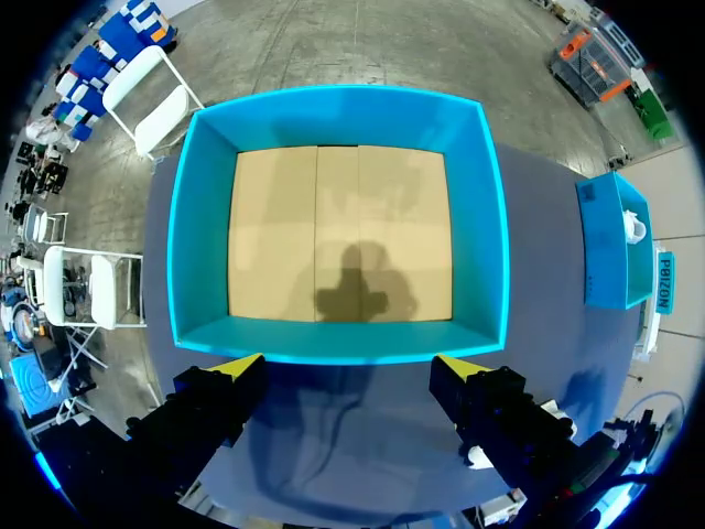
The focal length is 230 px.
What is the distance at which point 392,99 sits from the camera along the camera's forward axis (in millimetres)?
227

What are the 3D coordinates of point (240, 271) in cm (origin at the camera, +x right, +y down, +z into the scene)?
(-17.4, 0.3, 33.9)

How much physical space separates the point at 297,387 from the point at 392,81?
71.41 inches

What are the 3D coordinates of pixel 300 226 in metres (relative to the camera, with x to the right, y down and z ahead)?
(-0.076, -0.065, 0.340)

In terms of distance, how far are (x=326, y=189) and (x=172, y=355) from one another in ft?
1.427

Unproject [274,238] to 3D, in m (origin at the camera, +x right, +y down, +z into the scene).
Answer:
(-0.115, -0.048, 0.339)

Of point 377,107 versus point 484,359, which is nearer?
point 377,107

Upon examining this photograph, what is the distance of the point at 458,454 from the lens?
0.345 m

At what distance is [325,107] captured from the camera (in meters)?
0.246

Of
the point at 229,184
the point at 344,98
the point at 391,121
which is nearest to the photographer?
the point at 344,98

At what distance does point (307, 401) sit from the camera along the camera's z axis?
1.127ft

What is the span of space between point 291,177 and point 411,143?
7.87 inches

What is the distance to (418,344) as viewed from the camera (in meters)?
0.232

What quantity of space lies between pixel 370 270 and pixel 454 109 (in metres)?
0.258

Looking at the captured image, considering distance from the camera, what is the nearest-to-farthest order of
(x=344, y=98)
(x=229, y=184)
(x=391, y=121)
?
(x=344, y=98), (x=391, y=121), (x=229, y=184)

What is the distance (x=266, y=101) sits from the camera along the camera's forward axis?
222mm

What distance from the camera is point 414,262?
0.339 metres

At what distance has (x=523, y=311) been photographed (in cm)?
34.6

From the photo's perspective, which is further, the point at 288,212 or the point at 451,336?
the point at 288,212

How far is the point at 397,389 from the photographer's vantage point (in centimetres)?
34.5

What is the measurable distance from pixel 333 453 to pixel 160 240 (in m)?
0.533

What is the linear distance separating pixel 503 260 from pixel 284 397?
380 millimetres

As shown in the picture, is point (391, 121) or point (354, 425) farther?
point (354, 425)
